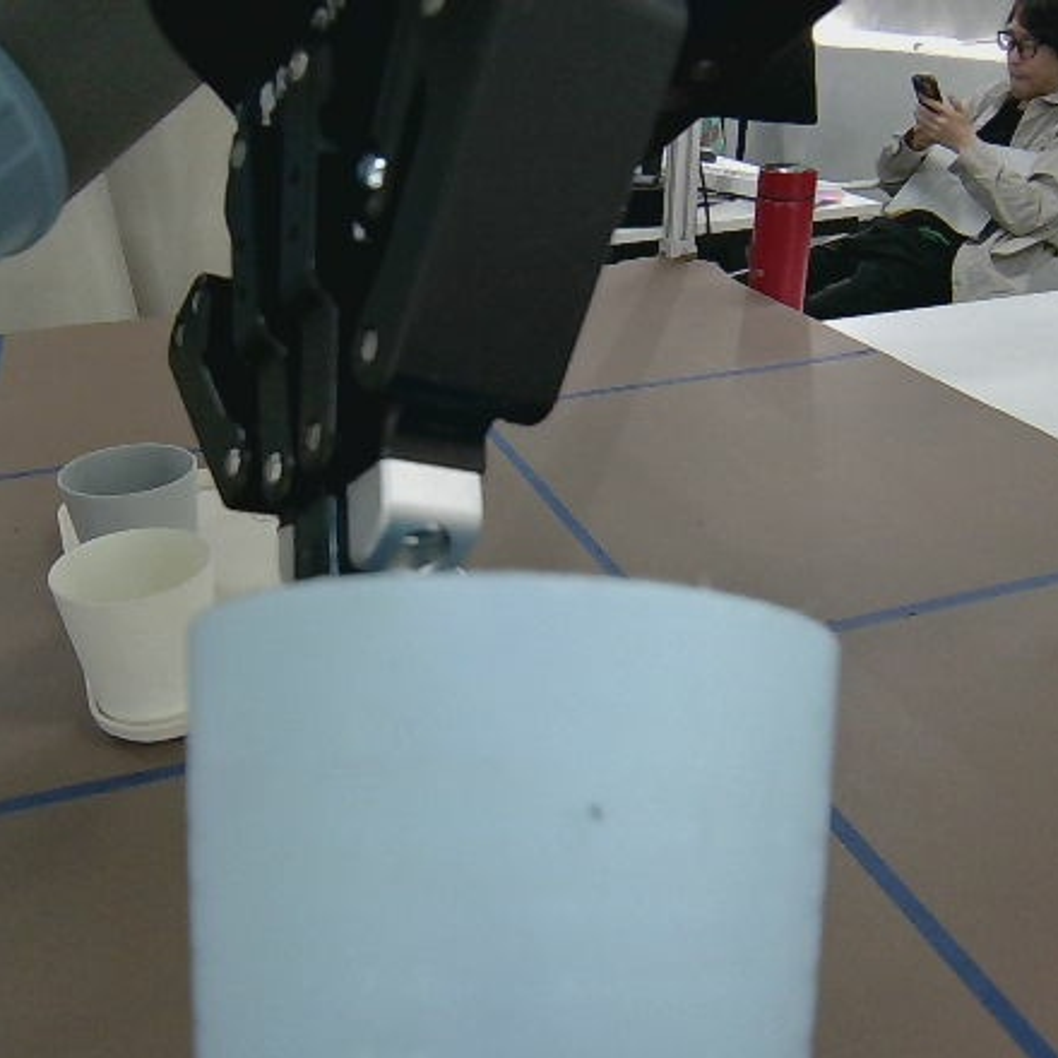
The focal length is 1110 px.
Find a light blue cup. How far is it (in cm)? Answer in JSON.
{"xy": [508, 816], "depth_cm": 11.0}
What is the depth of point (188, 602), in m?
0.533
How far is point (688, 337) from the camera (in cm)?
110.0
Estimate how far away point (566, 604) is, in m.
0.110
